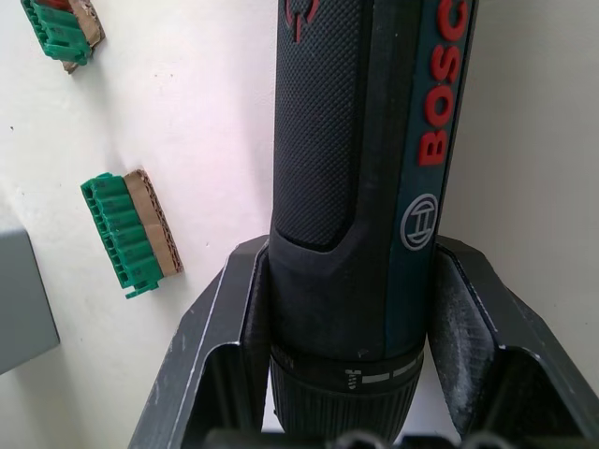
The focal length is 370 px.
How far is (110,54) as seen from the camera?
0.521 ft

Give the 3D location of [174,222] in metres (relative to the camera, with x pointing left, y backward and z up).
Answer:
(0.057, -0.167, 0.000)

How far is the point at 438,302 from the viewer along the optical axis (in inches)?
3.05

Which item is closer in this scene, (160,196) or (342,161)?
(342,161)

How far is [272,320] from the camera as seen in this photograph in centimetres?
8.2

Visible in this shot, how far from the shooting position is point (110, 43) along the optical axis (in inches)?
6.16

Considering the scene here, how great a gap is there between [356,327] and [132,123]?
142 mm

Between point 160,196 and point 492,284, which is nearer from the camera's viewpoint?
point 492,284

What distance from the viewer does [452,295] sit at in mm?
72

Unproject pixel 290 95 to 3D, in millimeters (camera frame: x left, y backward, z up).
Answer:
(2, -66, 23)

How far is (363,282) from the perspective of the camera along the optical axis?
0.224ft

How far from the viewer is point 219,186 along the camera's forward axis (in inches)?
5.73

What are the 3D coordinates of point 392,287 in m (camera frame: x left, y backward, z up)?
(-0.018, -0.070, -0.013)

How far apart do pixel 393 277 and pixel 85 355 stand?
0.822 ft

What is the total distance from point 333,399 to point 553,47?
0.092 m

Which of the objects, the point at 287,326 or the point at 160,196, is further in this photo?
the point at 160,196

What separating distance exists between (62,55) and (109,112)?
0.108ft

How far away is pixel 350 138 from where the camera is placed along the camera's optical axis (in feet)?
0.203

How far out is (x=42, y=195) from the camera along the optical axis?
0.721 feet

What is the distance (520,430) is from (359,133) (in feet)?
0.186
